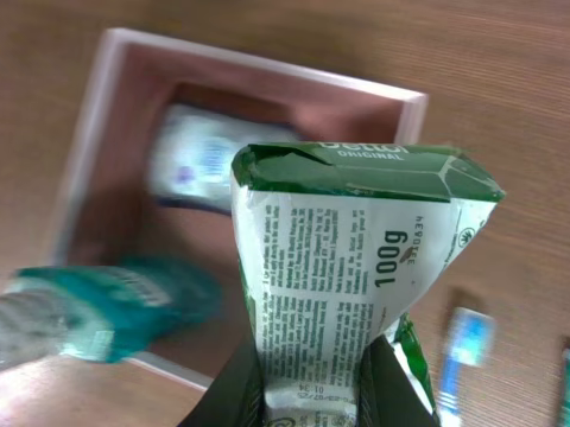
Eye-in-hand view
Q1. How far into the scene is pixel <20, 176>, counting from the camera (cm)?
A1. About 36 cm.

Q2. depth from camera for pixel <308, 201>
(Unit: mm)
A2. About 67 mm.

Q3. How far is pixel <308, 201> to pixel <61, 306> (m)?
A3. About 0.17 m.

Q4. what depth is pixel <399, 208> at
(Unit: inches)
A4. About 3 in.

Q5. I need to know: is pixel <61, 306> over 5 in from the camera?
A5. Yes.

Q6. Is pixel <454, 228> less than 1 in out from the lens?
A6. No.

